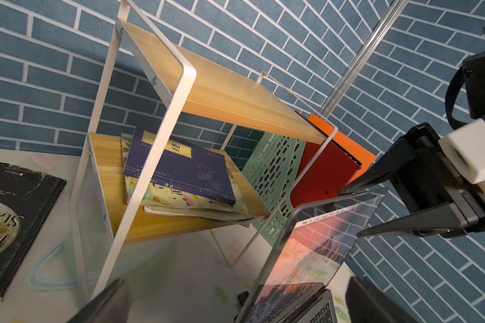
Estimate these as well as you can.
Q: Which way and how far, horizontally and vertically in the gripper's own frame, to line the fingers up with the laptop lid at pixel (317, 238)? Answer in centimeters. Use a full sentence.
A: To line the gripper up with the laptop lid at pixel (317, 238) in its own frame, it should move 7.1 cm to the right and 7.0 cm down.
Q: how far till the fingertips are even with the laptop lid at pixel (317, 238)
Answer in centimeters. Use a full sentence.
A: The remaining forward travel before the fingers are even with the laptop lid at pixel (317, 238) is 8.9 cm.
